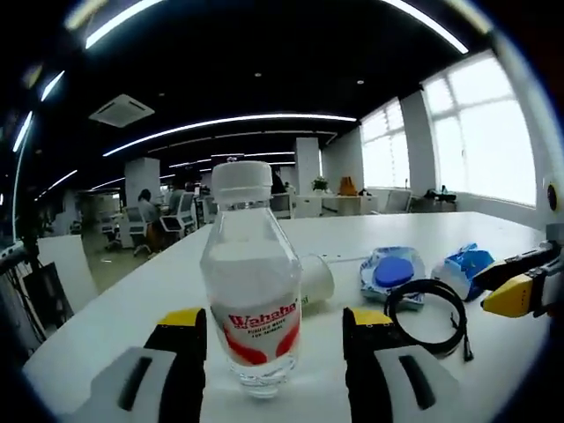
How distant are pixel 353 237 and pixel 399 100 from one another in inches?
121.32

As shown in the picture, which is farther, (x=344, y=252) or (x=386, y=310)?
(x=344, y=252)

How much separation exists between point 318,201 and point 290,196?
0.860 meters

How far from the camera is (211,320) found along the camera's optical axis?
0.225m

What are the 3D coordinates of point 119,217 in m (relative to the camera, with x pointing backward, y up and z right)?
(-2.534, 0.075, -2.980)

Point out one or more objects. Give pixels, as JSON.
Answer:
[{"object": "white tabletop", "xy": [115, 326]}, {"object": "coiled black cable", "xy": [426, 307]}]

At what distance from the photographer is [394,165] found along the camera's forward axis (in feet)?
9.034

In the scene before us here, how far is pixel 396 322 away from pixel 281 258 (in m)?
0.182

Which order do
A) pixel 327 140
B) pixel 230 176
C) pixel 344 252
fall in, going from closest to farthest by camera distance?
pixel 230 176 < pixel 344 252 < pixel 327 140

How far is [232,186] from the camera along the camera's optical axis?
0.285 feet

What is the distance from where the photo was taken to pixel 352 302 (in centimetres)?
24.7

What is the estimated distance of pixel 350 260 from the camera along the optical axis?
0.409 metres

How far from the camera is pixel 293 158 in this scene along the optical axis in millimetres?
5078

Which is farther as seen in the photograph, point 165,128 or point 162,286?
point 165,128

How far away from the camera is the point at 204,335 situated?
86 mm

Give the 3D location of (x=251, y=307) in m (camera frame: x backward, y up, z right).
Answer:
(-0.085, -0.042, -0.014)

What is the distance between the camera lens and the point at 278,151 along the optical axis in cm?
499.2

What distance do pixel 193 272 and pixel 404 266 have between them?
0.445 meters
